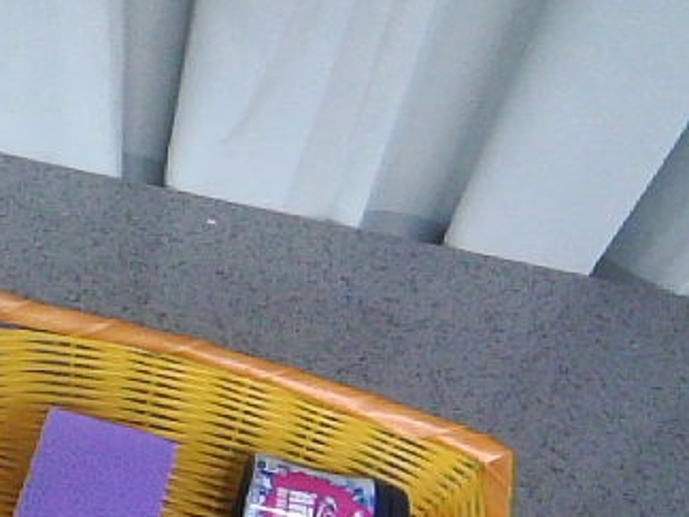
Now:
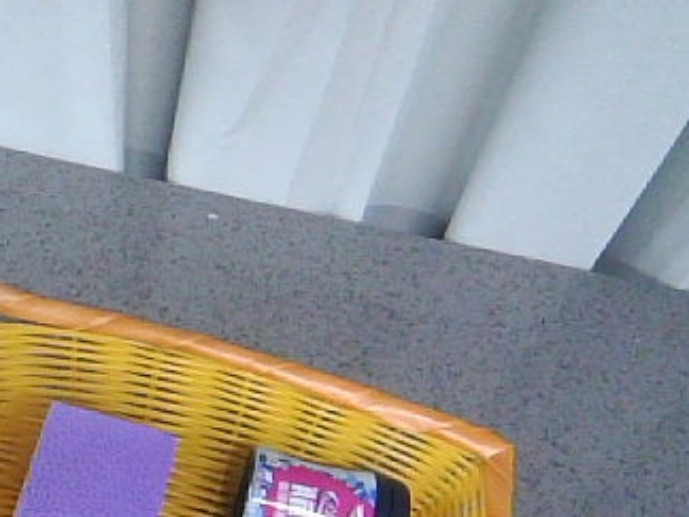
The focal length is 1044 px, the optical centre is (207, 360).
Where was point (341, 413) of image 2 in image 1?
[340, 419]
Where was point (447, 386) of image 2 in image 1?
[446, 391]
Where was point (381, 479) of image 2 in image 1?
[380, 485]
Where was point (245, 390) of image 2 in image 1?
[244, 396]
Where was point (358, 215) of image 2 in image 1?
[356, 221]
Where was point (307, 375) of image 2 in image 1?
[306, 381]
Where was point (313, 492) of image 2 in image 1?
[312, 498]
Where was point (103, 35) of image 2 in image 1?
[101, 40]
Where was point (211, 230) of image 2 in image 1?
[210, 236]
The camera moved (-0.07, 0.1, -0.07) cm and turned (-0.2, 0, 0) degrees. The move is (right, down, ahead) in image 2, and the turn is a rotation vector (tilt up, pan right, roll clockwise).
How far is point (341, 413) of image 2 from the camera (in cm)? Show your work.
Same point in image 1: (340, 419)
Lens distortion: small
Without the rotation = (340, 419) rotated by (0.2, 0, 0) degrees = (340, 415)
Parallax in y = 415 − 413 = 2 px, too small to triangulate
Depth by eye ≈ 51.2 cm
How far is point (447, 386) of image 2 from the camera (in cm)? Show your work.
Same point in image 1: (446, 391)
Lens distortion: small
Without the rotation = (446, 391) rotated by (0.2, 0, 0) degrees = (446, 387)
Parallax in x = 446 − 447 = -1 px, too small to triangulate
Depth by eye ≈ 60.0 cm
